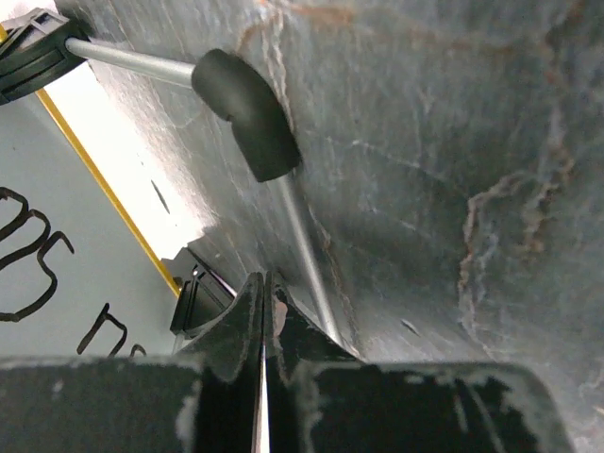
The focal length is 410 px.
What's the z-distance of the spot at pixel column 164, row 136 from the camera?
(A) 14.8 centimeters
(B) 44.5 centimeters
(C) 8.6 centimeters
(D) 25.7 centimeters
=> A
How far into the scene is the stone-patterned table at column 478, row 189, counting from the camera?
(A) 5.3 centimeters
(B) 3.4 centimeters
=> A
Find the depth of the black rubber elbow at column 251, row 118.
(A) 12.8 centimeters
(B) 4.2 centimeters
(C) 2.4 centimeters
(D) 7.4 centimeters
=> D
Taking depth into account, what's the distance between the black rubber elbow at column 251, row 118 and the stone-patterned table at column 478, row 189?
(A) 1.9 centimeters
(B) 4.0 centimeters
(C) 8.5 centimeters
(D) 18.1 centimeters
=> B
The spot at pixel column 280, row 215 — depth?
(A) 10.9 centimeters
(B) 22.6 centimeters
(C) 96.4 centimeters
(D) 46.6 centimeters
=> A
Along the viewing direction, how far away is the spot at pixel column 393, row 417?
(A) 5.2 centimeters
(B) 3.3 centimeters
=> B
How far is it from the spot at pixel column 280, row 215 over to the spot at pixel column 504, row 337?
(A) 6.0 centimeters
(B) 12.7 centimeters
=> A
